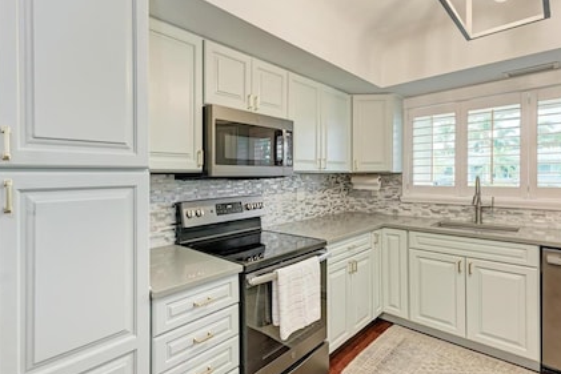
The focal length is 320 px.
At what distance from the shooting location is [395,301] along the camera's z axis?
2988 millimetres

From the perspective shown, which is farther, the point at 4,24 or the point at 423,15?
the point at 423,15

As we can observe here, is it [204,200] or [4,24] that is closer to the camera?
[4,24]

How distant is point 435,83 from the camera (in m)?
2.97

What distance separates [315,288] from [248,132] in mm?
1037

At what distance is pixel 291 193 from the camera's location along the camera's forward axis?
9.69 feet

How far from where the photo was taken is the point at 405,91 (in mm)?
3213

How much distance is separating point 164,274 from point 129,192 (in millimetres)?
465

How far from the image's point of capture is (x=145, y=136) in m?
1.18

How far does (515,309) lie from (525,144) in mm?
1339

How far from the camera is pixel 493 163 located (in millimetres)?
3065

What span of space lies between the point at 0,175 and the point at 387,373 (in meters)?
2.47

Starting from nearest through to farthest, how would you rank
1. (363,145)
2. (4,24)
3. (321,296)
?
(4,24), (321,296), (363,145)

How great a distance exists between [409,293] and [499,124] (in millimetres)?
1652

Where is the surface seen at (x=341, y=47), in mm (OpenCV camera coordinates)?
(435, -1059, 2440)

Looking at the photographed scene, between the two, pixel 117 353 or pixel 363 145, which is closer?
pixel 117 353

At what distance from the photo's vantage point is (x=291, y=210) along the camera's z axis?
2954 millimetres

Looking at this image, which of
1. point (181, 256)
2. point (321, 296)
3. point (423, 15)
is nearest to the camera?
point (181, 256)

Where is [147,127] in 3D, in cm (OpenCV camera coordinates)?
(-53, -24, 118)

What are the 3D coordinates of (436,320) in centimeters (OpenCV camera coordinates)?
(121, 106, 279)

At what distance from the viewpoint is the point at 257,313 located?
168cm

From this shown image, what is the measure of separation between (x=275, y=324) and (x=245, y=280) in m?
0.35

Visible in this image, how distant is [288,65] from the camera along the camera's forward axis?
7.65ft
